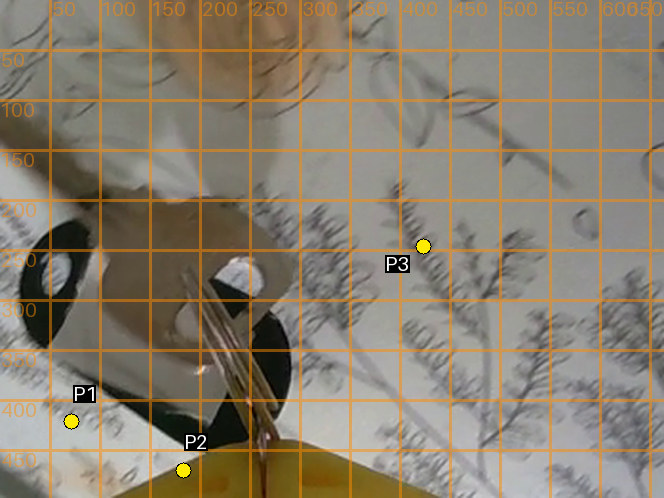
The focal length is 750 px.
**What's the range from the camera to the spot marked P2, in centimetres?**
8 cm.

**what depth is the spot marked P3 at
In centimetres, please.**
10 cm.

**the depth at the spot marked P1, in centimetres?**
14 cm.

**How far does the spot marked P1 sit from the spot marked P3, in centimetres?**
8 cm.

